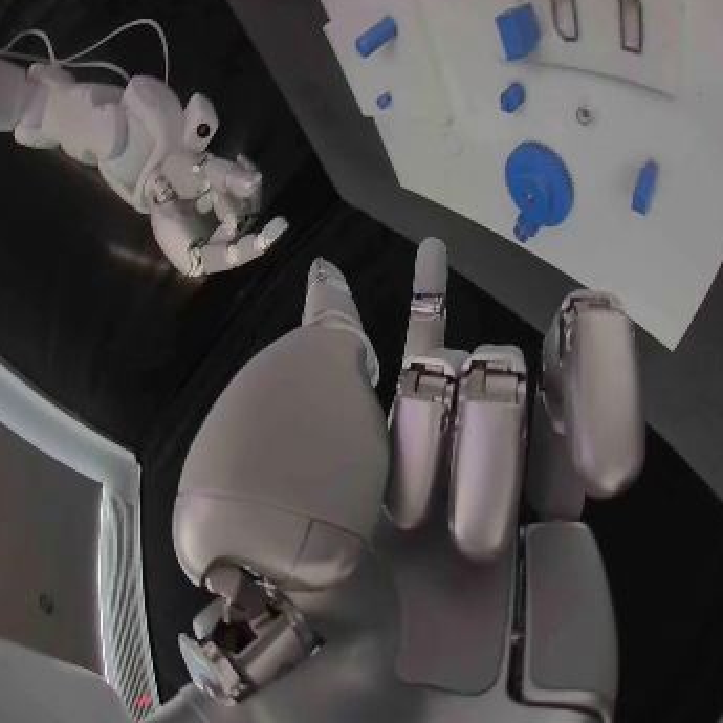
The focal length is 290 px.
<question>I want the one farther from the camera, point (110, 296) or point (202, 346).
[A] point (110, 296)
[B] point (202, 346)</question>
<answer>[B]</answer>
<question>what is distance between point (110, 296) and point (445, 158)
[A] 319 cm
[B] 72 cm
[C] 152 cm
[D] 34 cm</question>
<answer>[C]</answer>
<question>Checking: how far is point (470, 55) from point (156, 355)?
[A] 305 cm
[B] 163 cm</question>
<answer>[B]</answer>
